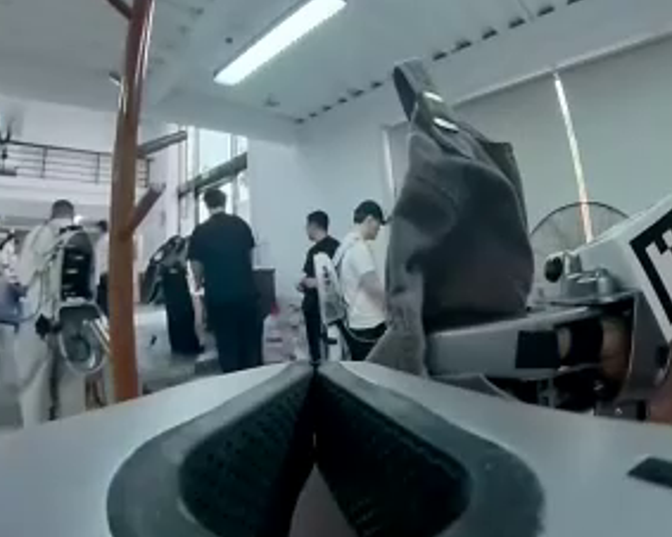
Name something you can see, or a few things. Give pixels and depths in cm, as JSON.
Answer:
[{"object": "rack", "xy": [129, 186], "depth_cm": 40.8}, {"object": "cap", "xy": [454, 234], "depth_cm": 17.1}]

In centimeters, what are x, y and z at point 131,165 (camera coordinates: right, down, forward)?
(-26.7, -12.6, 40.9)

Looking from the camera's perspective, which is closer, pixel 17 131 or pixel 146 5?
pixel 146 5

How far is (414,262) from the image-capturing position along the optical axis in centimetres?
16.5

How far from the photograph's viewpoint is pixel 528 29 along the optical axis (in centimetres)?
218.5

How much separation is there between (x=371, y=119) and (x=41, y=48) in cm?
302.1

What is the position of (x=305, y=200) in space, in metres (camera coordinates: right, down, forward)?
(-0.365, -0.797, 4.190)

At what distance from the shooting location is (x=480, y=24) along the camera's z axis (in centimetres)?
220.5

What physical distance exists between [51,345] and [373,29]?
9.963 ft

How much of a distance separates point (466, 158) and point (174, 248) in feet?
11.519

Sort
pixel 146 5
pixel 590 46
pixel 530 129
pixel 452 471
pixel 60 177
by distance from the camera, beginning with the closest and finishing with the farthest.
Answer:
1. pixel 452 471
2. pixel 146 5
3. pixel 590 46
4. pixel 530 129
5. pixel 60 177

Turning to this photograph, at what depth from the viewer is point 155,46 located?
2109 mm

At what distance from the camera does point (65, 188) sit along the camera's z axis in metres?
4.918

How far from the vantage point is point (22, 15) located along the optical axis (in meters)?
1.442

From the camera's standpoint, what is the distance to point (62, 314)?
69.62 inches

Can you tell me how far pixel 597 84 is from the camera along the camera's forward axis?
2.119 metres

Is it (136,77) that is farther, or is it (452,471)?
(136,77)

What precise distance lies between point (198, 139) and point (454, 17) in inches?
152.83
